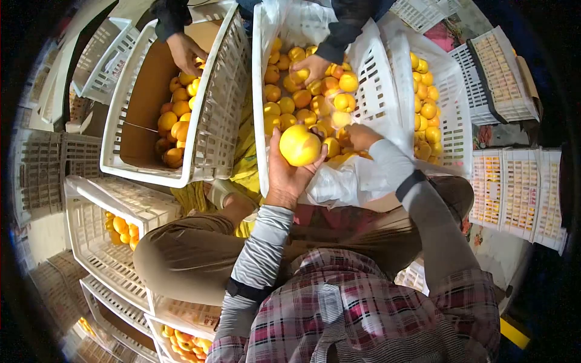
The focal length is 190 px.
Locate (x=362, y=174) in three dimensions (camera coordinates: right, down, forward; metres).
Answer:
(0.156, -0.026, 0.385)

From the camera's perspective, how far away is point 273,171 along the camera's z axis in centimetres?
31.2

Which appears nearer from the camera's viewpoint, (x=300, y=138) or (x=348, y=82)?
(x=300, y=138)

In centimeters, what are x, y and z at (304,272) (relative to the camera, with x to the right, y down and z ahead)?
(2.4, 15.8, 31.5)

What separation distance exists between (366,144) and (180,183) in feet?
1.32

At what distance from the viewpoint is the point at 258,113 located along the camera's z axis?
328mm

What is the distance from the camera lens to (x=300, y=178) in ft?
1.05

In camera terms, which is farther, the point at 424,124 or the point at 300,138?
the point at 424,124

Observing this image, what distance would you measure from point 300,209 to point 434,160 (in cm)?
57.2

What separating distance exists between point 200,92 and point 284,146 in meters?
0.20

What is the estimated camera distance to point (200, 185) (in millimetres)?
596

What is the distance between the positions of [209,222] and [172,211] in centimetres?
27.2

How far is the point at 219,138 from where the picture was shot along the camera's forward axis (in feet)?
1.51

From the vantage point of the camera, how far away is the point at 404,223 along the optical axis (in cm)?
37.3

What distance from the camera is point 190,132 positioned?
30.7 cm

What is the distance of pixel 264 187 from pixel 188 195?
411 mm

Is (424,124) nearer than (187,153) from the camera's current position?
No

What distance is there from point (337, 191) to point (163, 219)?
1.541 ft

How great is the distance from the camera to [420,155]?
0.52 meters

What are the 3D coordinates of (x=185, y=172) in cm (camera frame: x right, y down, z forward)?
(-20.2, -2.7, 31.4)

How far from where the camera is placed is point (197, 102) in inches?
11.79
